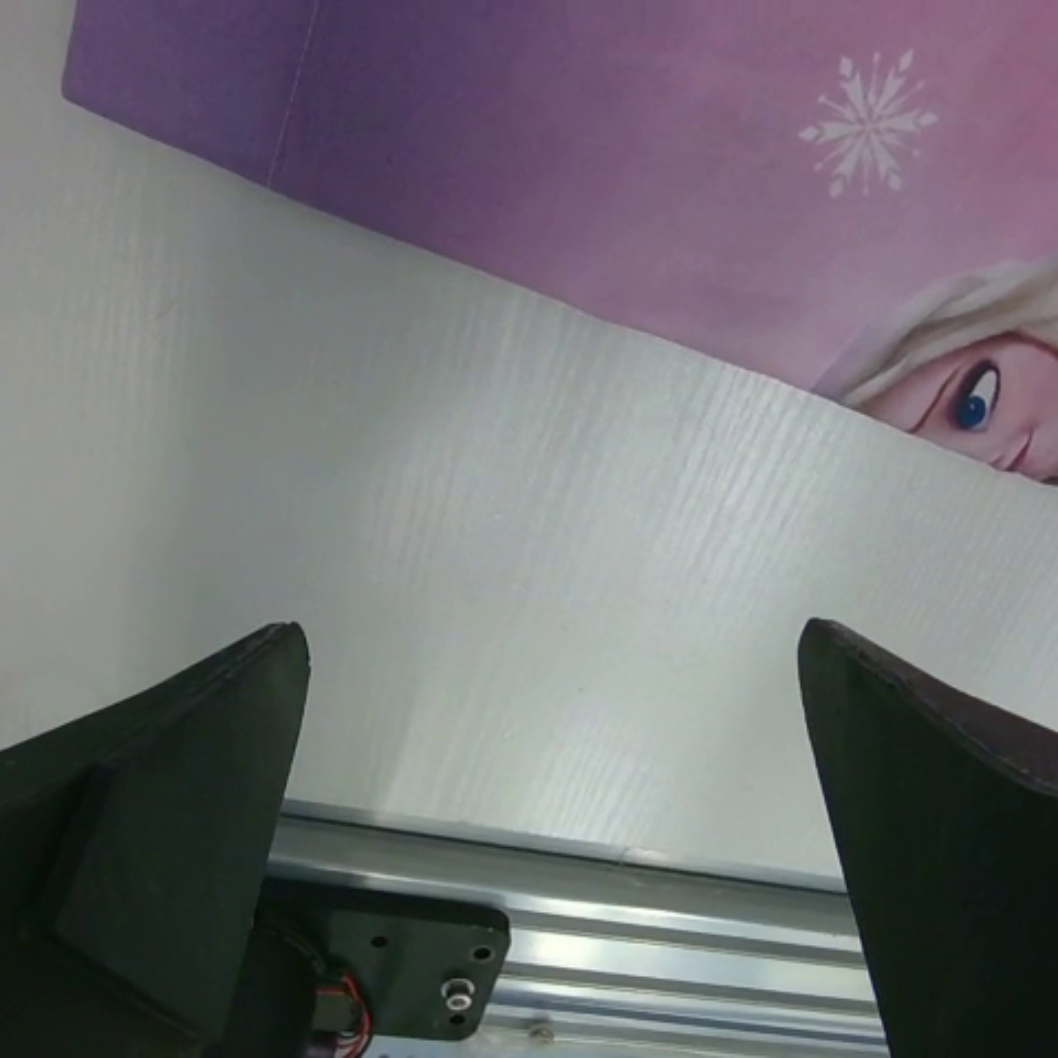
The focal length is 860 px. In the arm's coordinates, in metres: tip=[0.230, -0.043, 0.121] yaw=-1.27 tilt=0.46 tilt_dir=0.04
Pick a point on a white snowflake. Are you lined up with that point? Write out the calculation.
White snowflake: pixel (869, 131)
Spot straight below the gripper: (506, 442)
Offset right in the picture ≈ 0.094 m
Offset up in the picture ≈ 0.081 m
Picture right, in the arm's axes = (cos(yaw), sin(yaw)) = (cos(-1.27), sin(-1.27)) = (0.296, -0.955)
Picture up, in the arm's axes = (-sin(yaw), cos(yaw)) = (0.955, 0.296)
Move = offset right × picture right + offset up × picture up = 0.094 × (0.296, -0.955) + 0.081 × (0.955, 0.296) = (0.105, -0.066) m
Target = tip + move = (0.230, -0.043) + (0.105, -0.066) = (0.335, -0.109) m
Length of the move = √(0.105² + (-0.066)²) = 0.124 m
Lined up (within 0.02 m)? 0.124 ≥ 0.02, so no
